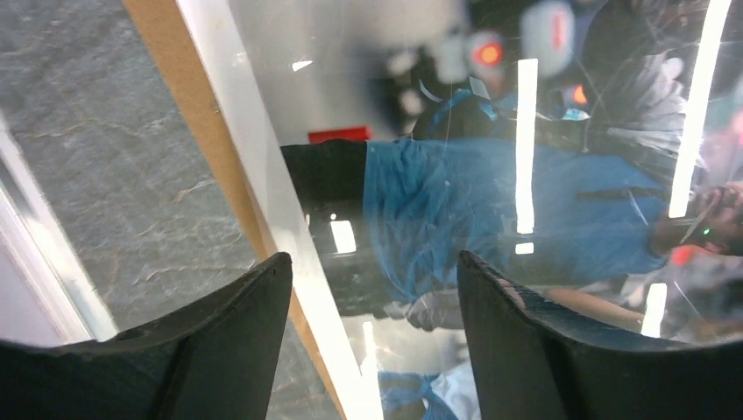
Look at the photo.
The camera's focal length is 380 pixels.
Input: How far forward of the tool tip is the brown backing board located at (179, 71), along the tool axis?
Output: 4.4 centimeters
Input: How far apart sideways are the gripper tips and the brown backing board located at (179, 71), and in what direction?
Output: Left 6.8 centimeters
